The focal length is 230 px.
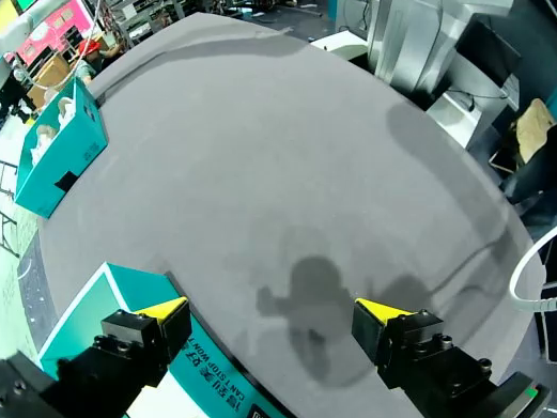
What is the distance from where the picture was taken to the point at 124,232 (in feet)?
1.171

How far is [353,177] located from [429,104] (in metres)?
0.731

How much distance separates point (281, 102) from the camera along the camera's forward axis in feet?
1.417

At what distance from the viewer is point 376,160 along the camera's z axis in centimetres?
36.8

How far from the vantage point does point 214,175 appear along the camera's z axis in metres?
0.380

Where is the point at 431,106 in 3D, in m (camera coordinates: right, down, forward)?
(0.611, -0.426, 0.691)

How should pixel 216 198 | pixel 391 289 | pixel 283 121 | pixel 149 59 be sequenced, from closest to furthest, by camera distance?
pixel 391 289 < pixel 216 198 < pixel 283 121 < pixel 149 59

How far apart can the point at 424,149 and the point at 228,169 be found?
381 mm

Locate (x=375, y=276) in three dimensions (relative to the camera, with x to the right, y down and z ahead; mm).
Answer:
(144, 98, 302)

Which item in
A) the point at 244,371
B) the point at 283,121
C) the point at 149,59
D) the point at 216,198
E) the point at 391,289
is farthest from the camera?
the point at 149,59

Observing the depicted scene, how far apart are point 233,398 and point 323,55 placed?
0.720 m

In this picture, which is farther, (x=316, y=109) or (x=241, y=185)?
(x=316, y=109)

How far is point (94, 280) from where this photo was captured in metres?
0.186

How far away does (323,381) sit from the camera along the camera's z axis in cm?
25.2

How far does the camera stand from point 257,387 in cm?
25.4

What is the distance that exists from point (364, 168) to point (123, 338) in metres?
0.386

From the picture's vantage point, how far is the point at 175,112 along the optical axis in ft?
1.488

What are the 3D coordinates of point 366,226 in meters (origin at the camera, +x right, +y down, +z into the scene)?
(0.135, 0.025, 0.330)

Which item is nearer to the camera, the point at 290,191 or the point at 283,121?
the point at 290,191

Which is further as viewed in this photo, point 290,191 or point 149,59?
point 149,59

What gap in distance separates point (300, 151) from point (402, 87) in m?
0.661

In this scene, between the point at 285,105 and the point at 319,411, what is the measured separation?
54.9 centimetres

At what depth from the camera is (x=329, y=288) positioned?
11.89 inches
